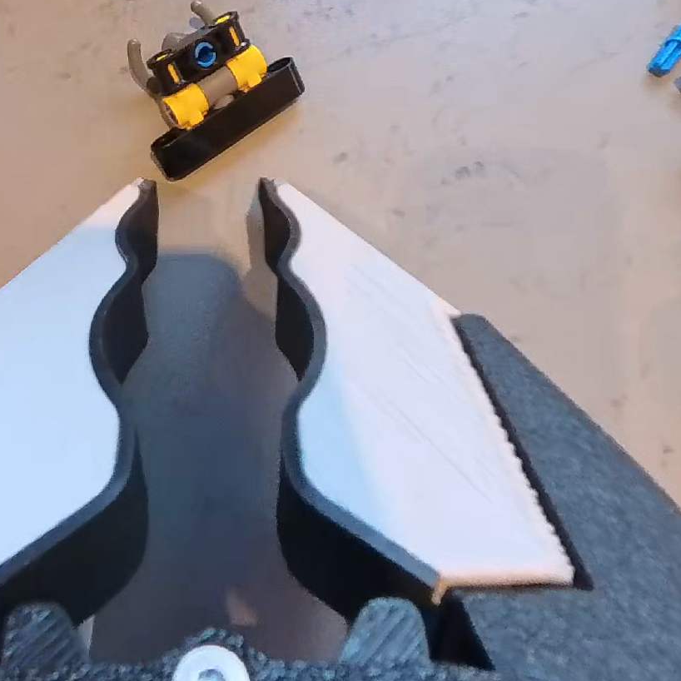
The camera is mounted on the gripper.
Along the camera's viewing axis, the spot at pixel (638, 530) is 3.1 in out.
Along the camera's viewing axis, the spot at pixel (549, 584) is 2.8 in out.
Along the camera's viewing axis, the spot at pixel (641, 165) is 6.8 in out.
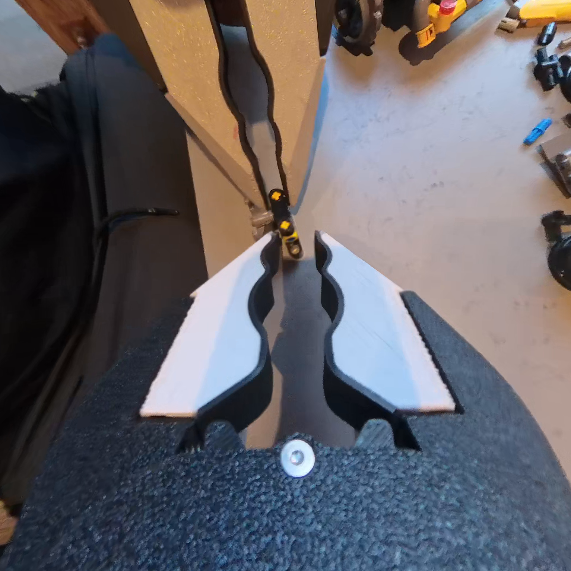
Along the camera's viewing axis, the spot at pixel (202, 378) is 2.8 in out.
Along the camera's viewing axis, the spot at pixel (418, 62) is 6.7 in out.
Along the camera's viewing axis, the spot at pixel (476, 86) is 6.4 in out.
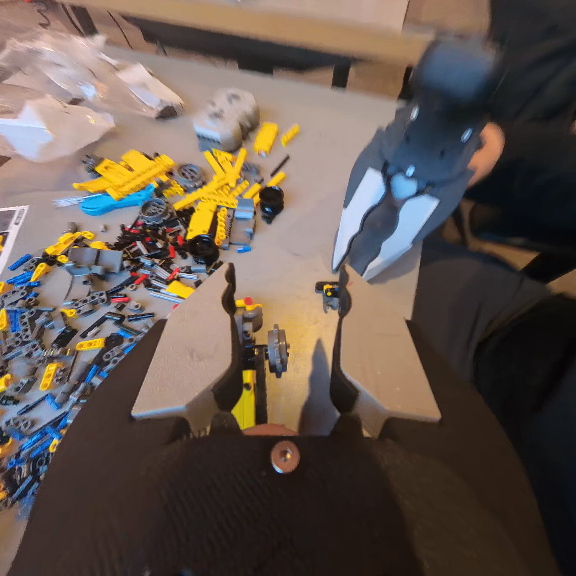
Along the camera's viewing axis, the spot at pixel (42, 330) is 9.3 in out.
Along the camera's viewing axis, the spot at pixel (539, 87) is 21.3 in out.
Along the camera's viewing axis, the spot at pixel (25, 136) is 10.3 in out.
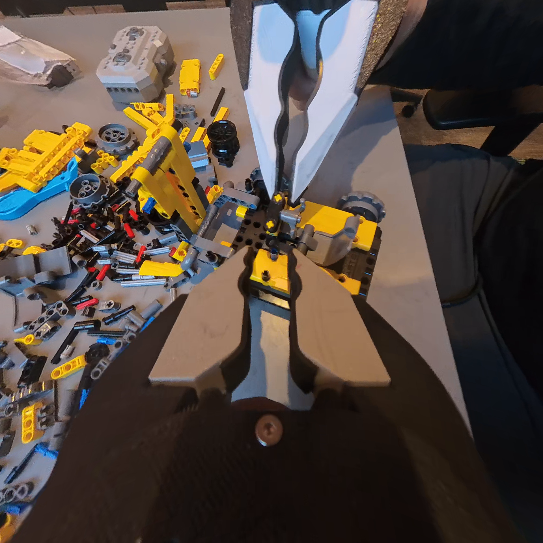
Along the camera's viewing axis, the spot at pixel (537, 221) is 8.9 in out.
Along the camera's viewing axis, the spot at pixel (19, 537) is 1.6 in out.
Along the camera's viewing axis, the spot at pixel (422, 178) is 12.9 in out.
